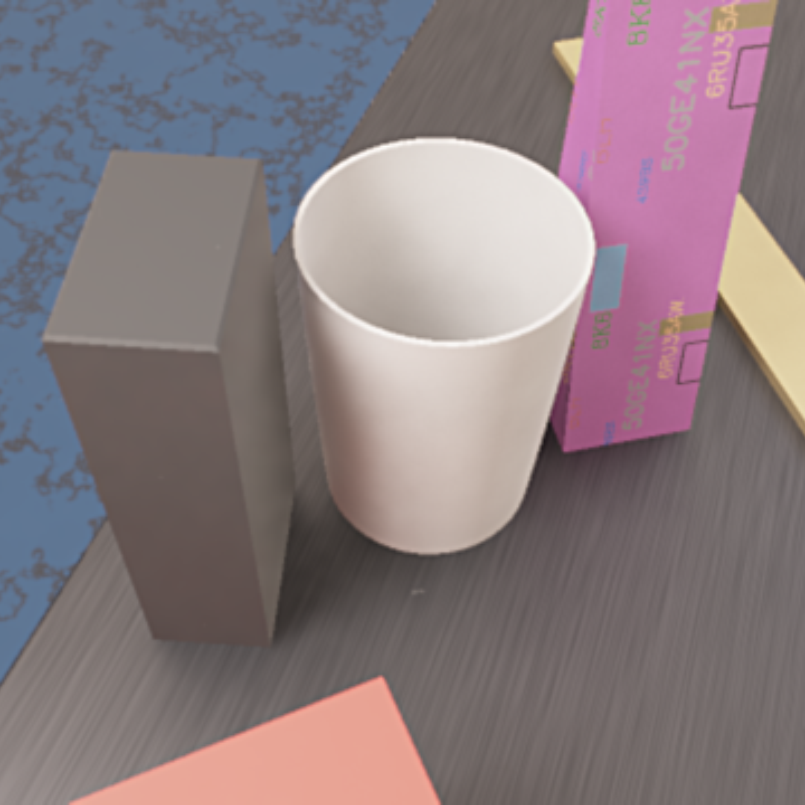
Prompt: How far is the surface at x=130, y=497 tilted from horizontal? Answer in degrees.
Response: 90°

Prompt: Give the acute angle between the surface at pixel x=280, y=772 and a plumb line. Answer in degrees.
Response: 90°

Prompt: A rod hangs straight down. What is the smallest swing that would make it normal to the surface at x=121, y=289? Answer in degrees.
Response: 0°

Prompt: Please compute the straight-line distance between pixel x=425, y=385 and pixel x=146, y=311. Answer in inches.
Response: 2.7 in

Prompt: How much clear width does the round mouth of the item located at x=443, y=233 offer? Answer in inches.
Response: 2.7 in

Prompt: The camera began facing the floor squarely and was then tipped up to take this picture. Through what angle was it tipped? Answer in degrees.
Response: 38°

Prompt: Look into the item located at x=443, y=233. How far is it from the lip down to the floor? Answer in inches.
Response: 3.6 in

